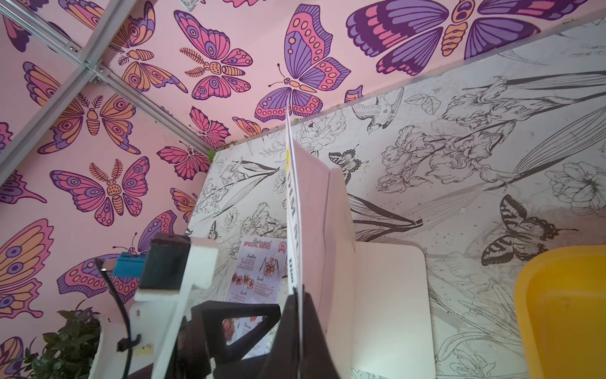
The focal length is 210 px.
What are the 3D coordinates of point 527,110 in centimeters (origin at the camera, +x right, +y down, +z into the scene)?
(33.0, -10.0, 30.3)

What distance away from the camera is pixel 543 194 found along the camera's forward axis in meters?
0.256

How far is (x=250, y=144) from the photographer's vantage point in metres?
0.681

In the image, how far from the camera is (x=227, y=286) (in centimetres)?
47.0

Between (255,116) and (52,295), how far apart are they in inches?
25.05

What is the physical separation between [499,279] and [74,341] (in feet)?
2.164

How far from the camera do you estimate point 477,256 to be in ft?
0.867

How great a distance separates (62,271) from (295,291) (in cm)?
70.8

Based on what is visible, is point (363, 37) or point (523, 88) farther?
point (363, 37)

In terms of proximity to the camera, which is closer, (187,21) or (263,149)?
(187,21)

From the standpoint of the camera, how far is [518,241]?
0.251 metres

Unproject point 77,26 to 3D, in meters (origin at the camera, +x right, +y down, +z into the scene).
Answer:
(-0.522, -0.352, 0.502)

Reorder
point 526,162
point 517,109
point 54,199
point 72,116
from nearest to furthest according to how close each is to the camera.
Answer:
point 526,162
point 517,109
point 54,199
point 72,116

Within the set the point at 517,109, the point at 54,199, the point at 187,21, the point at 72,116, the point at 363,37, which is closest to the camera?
the point at 517,109

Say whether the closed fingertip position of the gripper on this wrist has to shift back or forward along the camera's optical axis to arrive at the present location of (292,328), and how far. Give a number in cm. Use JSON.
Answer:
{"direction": "back", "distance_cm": 2.2}

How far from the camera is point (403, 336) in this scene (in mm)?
269

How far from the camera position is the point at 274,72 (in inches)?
20.36

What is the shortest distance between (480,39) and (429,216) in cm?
32.6

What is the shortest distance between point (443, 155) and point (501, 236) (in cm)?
13.2

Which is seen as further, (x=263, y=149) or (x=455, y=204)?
(x=263, y=149)

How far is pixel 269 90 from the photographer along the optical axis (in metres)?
0.563

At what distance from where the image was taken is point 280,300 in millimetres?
385

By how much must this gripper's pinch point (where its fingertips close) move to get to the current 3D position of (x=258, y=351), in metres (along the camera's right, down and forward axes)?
(-0.068, 0.215, 0.270)

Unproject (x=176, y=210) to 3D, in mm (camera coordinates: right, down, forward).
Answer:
(-418, 79, 739)

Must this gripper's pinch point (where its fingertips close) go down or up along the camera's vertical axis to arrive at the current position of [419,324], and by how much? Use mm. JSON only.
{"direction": "down", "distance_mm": 110}

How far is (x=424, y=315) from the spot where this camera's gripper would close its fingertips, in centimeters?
25.4

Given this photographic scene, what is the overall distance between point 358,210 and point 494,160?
201 millimetres
